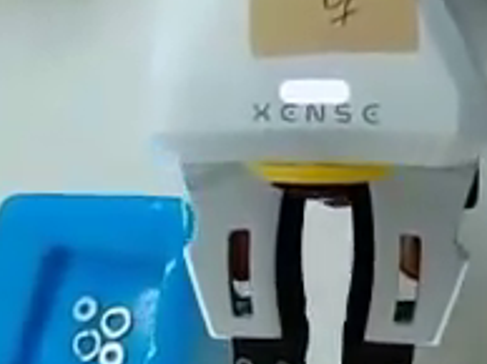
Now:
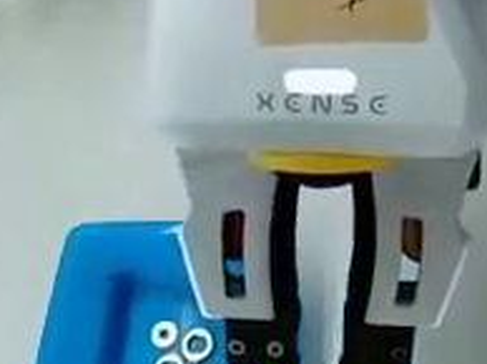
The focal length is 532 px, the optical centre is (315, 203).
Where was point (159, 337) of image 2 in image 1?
[79, 312]
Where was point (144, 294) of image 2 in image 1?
[71, 269]
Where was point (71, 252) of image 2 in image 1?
[2, 221]
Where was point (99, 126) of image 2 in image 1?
[54, 110]
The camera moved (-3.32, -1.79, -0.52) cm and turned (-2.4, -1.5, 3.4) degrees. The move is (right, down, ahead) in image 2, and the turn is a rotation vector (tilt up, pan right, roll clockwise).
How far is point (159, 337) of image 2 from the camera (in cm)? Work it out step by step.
In image 1: (79, 312)
Lens distortion: too large to triangulate
Estimated depth ≈ 28.9 cm
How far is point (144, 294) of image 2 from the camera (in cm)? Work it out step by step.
In image 1: (71, 269)
Lens distortion: too large to triangulate
Estimated depth ≈ 30.7 cm
